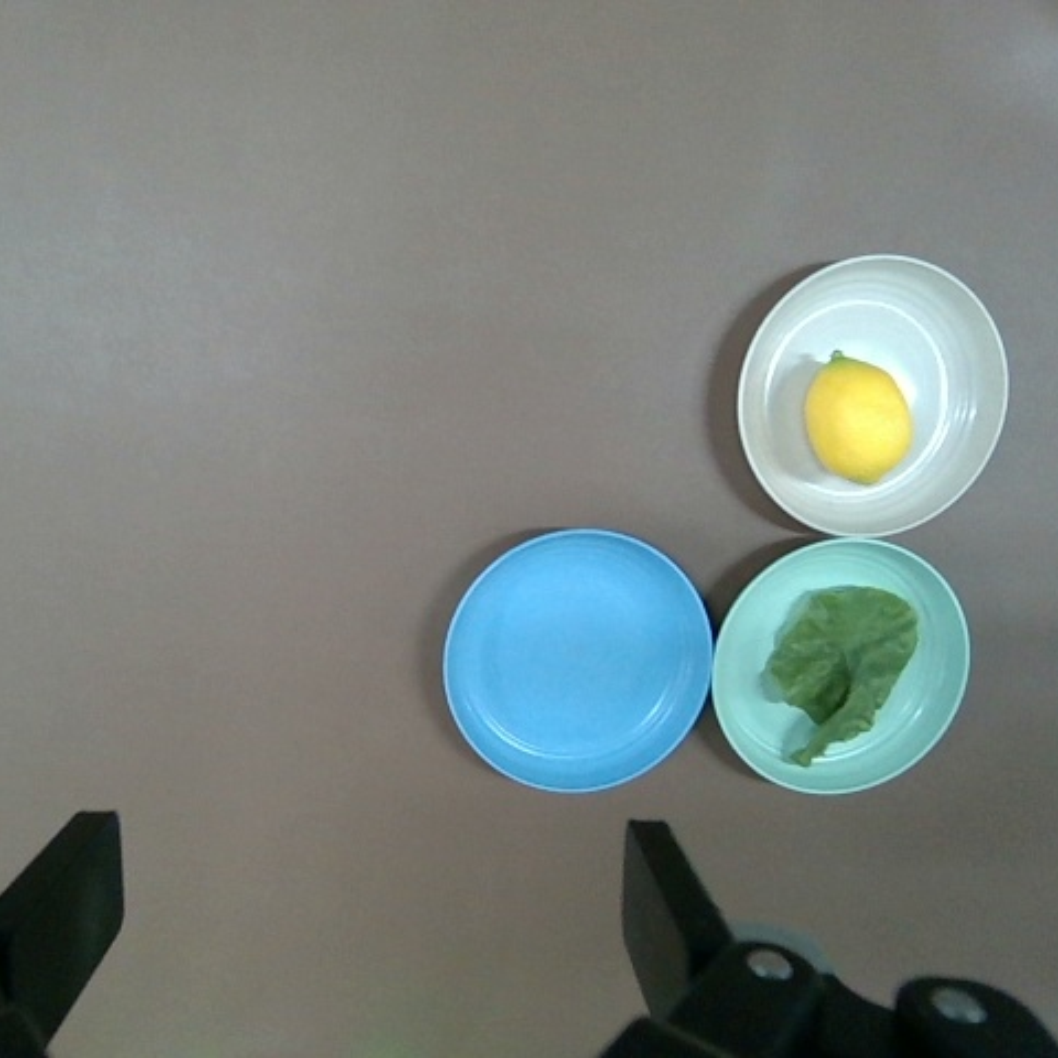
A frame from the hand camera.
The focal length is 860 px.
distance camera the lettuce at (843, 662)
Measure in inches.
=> About 25.4 inches
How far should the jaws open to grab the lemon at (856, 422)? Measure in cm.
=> About 7.6 centimetres
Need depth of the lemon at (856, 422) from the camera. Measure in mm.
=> About 568 millimetres
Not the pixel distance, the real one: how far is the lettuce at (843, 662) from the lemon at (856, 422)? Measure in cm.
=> About 19.0 centimetres
